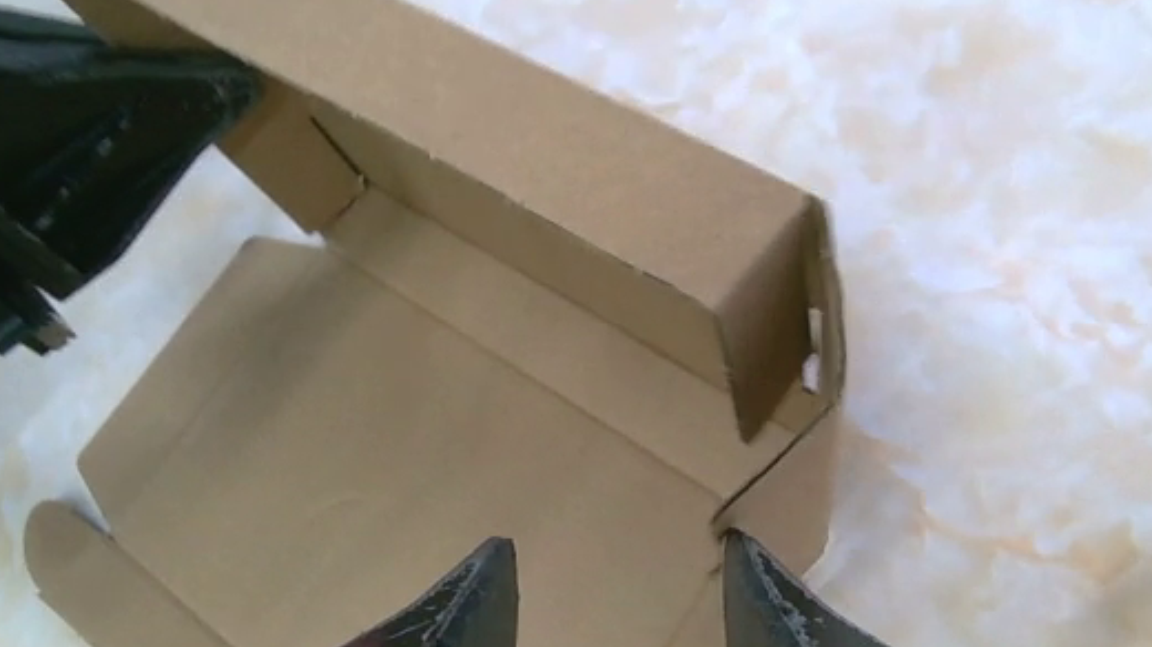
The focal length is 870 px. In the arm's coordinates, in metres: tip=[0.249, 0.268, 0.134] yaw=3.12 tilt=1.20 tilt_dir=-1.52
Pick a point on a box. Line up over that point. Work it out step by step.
Box: at (377, 475)
Spot straight below the gripper: (697, 630)
Error right in the picture ≈ -0.108 m
Error up in the picture ≈ 0.055 m
Picture right, in the arm's axes = (cos(yaw), sin(yaw)) = (cos(3.12), sin(3.12)) = (-1.000, 0.022)
Picture up, in the arm's axes = (-sin(yaw), cos(yaw)) = (-0.022, -1.000)
Move = error right * picture right + error up * picture up = -0.108 * (-1.000, 0.022) + 0.055 * (-0.022, -1.000) = (0.107, -0.057) m
Target = tip + move = (0.249, 0.268) + (0.107, -0.057) = (0.356, 0.211) m
Length of the move = sqrt(0.107^2 + (-0.057)^2) = 0.121 m
Lined up before moving (within 0.02 m)? 0.121 >= 0.02, so no
